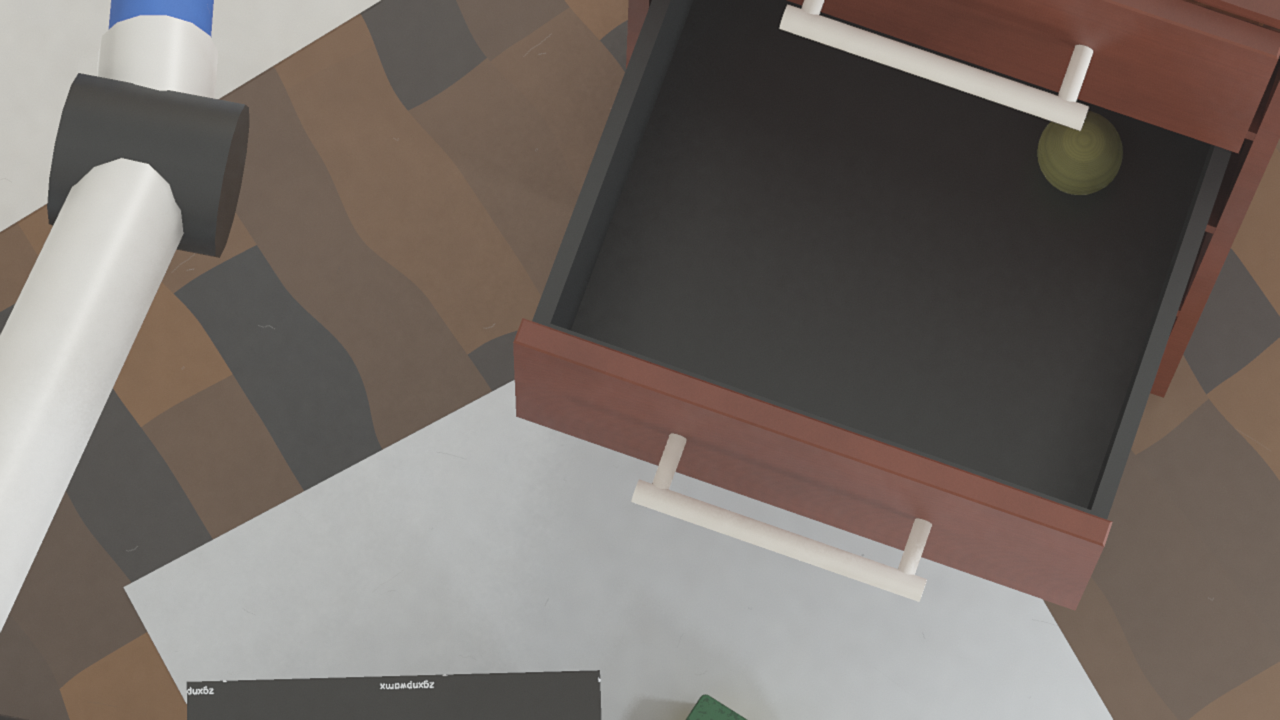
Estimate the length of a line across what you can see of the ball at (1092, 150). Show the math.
True size: about 3.9 cm
Opposite edges: (1040, 165), (1121, 143)
Size in pixels = sqrt((1121 - 1040)^2 + (165 - 143)^2) = 84 px
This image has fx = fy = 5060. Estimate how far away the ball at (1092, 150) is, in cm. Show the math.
Distance from the camera = focal length * true size / size in pixels = 5060 * 3.9 / 84 = 234.9 cm
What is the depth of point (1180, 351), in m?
2.586
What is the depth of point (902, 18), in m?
2.227
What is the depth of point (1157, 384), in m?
2.654
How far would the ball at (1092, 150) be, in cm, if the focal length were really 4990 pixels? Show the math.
Distance from the camera = focal length * true size / size in pixels = 4990 * 3.9 / 84 = 231.7 cm
